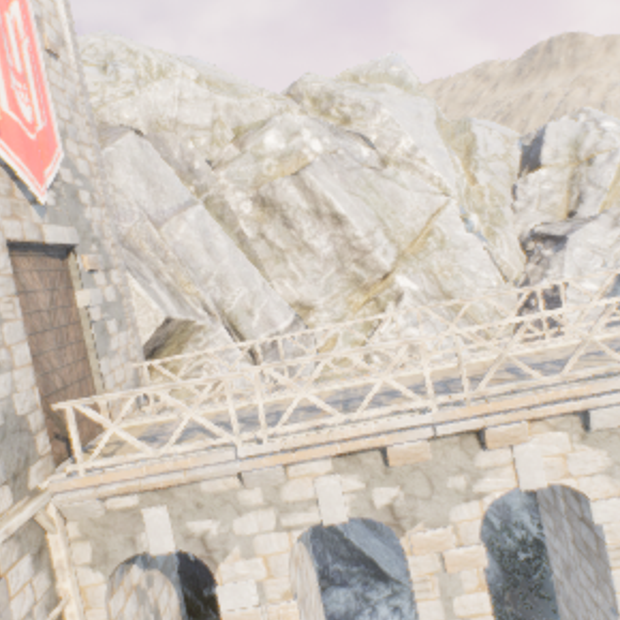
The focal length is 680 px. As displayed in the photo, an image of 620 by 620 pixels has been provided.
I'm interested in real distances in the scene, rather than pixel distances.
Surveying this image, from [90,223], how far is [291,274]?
11368 mm

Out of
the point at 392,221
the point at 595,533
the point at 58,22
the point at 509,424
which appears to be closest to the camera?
the point at 509,424

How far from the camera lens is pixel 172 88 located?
26134 millimetres

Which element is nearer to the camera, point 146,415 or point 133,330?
point 146,415

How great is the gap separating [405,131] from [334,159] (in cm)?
469

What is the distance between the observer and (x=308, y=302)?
1010 inches

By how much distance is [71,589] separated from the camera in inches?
424

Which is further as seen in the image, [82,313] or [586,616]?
[82,313]

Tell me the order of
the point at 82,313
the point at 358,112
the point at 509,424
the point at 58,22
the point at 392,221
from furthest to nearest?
the point at 358,112
the point at 392,221
the point at 58,22
the point at 82,313
the point at 509,424

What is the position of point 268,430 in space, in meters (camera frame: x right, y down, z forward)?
(-0.65, 1.82, 10.47)

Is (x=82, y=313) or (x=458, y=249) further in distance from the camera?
(x=458, y=249)

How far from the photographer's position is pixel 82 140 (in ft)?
52.0

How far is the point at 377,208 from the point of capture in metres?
28.0

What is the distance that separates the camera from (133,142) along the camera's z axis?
22.7m

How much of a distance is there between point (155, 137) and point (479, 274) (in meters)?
14.1

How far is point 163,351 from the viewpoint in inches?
753

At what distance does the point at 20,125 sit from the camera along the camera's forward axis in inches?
469

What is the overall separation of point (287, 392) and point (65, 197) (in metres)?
6.19

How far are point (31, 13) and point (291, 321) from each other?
13159 millimetres

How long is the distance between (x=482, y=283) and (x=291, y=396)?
53.6 feet

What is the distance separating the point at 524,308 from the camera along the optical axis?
2826cm

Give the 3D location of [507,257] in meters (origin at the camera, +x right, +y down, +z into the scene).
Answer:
(8.25, -2.27, 28.95)

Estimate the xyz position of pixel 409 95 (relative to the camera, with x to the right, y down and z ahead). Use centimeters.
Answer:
(489, -1074, 3384)
